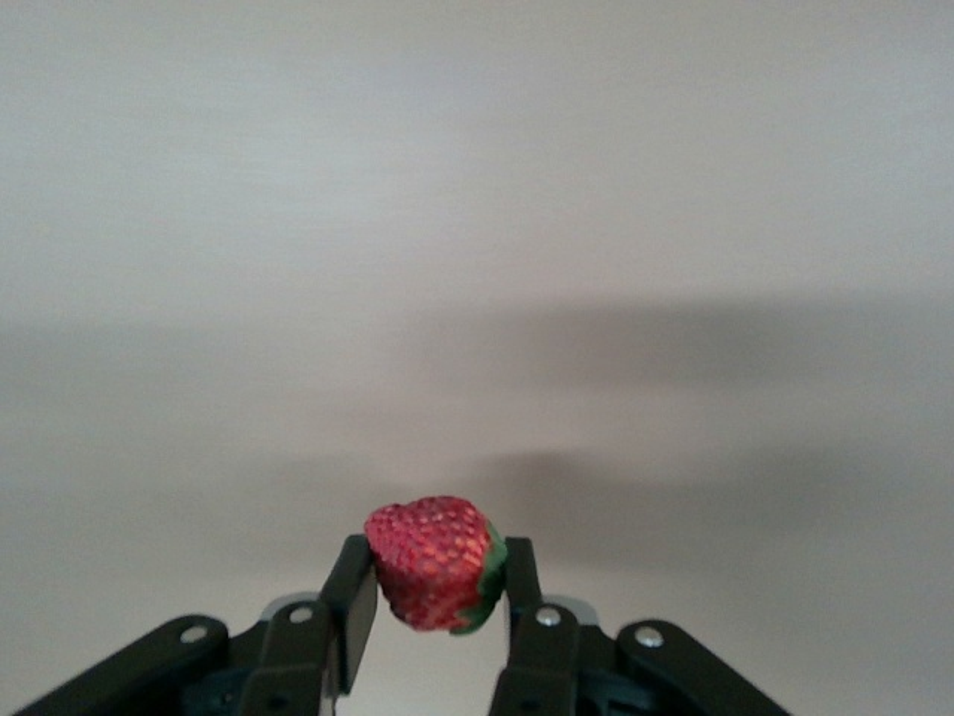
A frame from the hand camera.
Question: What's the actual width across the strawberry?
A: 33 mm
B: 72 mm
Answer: A

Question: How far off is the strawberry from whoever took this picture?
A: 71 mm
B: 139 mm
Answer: B

